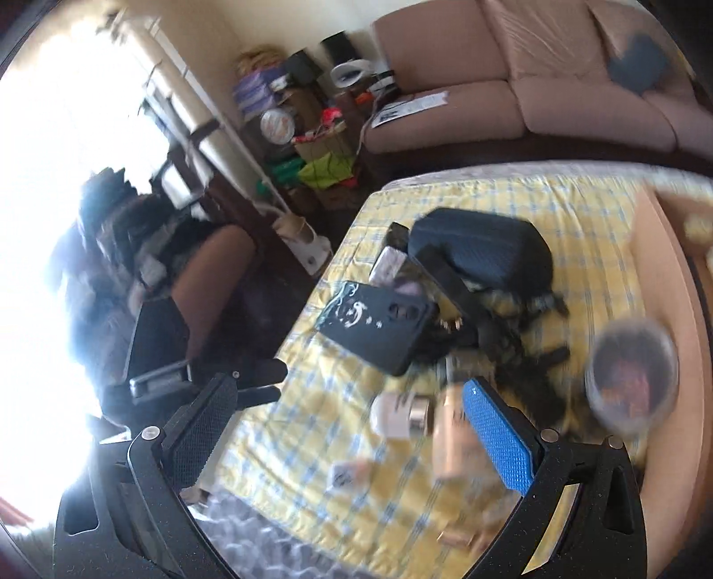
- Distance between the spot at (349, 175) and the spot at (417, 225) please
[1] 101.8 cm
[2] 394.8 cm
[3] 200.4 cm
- 1
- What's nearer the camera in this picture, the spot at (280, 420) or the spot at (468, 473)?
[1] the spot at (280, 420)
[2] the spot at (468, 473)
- 2
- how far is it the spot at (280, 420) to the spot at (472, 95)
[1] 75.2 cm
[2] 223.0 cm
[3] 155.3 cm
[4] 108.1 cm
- 4
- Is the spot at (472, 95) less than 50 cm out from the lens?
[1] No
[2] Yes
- 1
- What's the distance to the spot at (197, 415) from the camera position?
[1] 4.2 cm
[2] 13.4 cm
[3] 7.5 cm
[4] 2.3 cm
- 3
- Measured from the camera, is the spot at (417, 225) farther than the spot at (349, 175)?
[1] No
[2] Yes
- 1
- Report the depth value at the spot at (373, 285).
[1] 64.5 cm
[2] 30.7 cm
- 2
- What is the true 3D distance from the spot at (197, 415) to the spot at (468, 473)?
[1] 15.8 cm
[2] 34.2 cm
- 1
